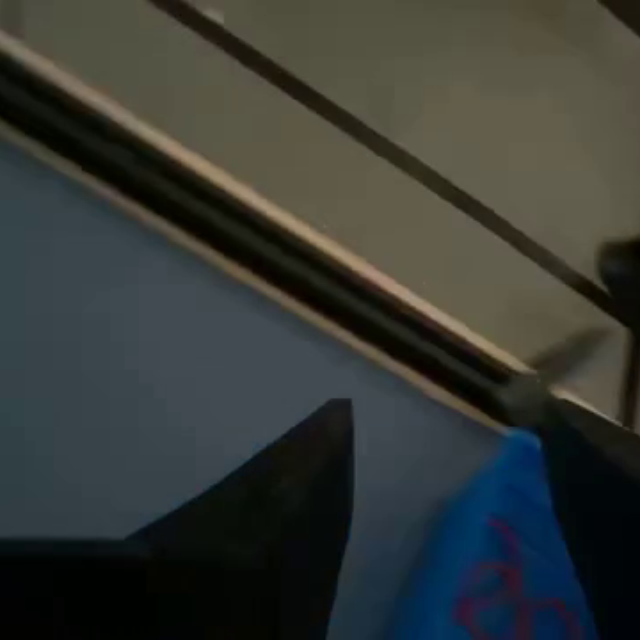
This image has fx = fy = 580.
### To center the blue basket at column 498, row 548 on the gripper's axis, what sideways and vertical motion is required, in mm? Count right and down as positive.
(34, 130)

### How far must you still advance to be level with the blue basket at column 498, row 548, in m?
0.112

